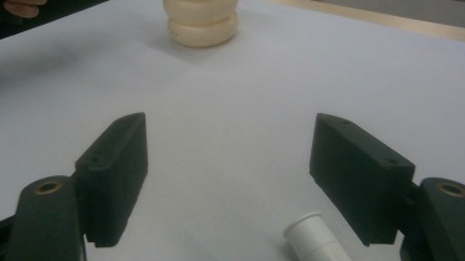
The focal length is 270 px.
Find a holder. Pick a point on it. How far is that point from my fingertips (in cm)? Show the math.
Where the fingertips would meet: at (226, 127), depth ≈ 11.2 cm
Holder: at (200, 1), depth ≈ 33.5 cm
Forward = object depth - fingertip depth = 33.5 - 11.2 = 22.3 cm
Right of the fingertips ≈ -1.4 cm
Down from the fingertips ≈ -14.3 cm
Distance = √(forward² + right² + down²) = √(22.3² + (-1.4)² + (-14.3)²) = 26.5 cm
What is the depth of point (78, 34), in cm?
44.9
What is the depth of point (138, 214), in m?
0.196
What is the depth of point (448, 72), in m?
0.293
